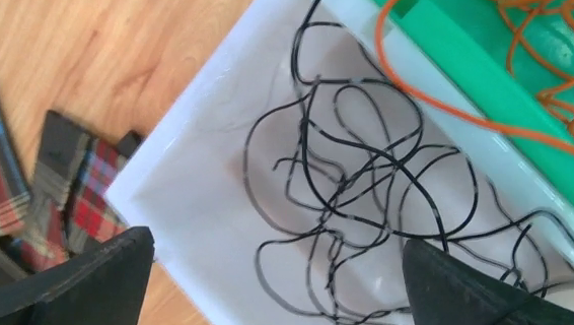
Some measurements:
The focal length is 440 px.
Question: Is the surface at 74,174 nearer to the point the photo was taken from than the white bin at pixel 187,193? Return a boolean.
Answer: False

